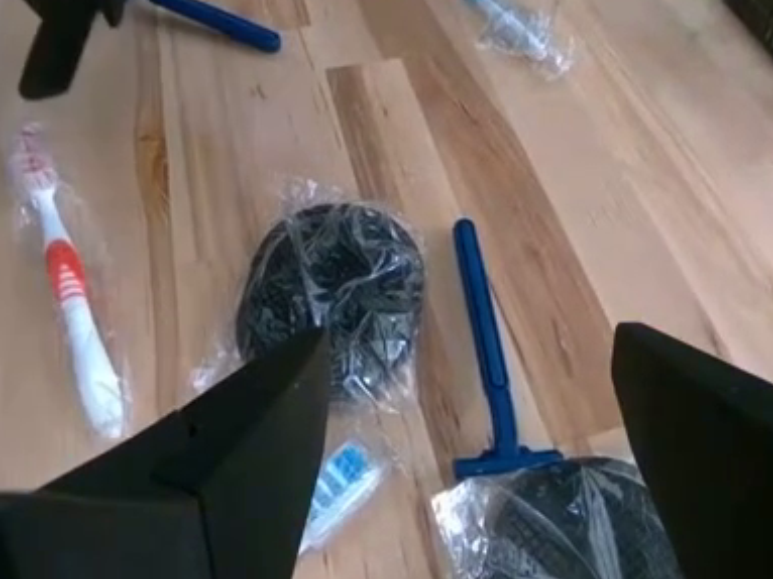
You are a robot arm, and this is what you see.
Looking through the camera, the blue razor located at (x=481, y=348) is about 25.6 cm away.
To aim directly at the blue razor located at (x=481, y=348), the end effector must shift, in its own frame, down.
